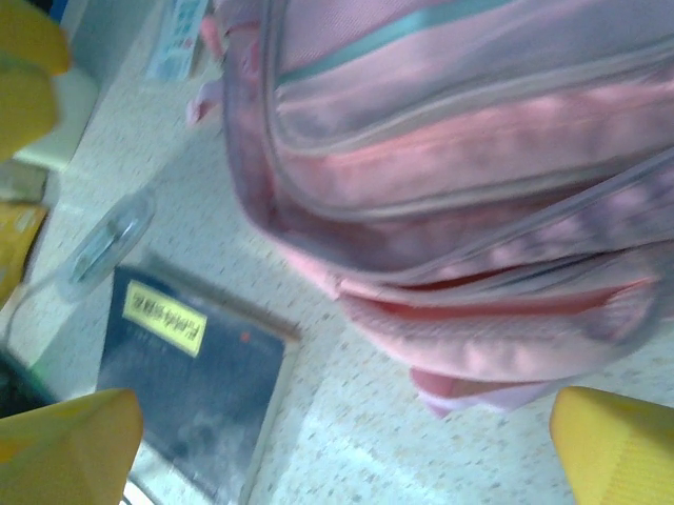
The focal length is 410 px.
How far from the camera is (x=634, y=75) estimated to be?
14.7 centimetres

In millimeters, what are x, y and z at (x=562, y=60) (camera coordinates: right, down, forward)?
(87, -76, 158)

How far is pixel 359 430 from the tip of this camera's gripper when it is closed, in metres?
0.17

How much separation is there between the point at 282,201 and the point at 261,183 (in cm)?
2.3

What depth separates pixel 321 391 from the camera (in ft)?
0.88

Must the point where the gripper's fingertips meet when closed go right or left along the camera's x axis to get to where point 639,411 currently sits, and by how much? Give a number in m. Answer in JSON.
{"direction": "right", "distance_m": 0.055}

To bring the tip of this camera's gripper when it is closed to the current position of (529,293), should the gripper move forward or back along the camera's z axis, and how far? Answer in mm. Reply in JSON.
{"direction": "forward", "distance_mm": 64}

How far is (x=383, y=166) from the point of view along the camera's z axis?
0.21 meters

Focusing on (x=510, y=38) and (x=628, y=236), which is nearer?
(x=628, y=236)

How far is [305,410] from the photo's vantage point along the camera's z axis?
0.889 ft

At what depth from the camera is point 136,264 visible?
0.39m

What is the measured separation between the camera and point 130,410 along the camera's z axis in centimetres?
9.1

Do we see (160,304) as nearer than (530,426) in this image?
No

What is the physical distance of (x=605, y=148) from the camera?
0.511ft

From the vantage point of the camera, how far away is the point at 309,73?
0.23m

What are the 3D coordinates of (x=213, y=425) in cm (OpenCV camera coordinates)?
(-9.1, 12.2, 29.7)

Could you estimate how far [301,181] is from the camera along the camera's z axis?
243 mm

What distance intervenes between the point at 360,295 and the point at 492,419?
10.0 centimetres

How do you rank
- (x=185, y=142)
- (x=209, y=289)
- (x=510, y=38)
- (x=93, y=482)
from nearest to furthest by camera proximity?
1. (x=93, y=482)
2. (x=510, y=38)
3. (x=209, y=289)
4. (x=185, y=142)

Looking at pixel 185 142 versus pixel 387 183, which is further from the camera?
pixel 185 142

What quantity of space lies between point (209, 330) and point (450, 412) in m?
0.18

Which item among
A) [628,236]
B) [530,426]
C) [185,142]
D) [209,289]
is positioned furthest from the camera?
[185,142]

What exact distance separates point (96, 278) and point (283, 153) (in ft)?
0.88

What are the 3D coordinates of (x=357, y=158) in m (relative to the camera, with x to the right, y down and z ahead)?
(0.010, -0.050, 0.210)

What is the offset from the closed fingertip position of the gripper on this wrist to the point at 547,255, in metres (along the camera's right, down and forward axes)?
(0.076, -0.035, 0.059)

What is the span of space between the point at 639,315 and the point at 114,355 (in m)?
0.38

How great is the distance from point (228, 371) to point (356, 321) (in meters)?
0.14
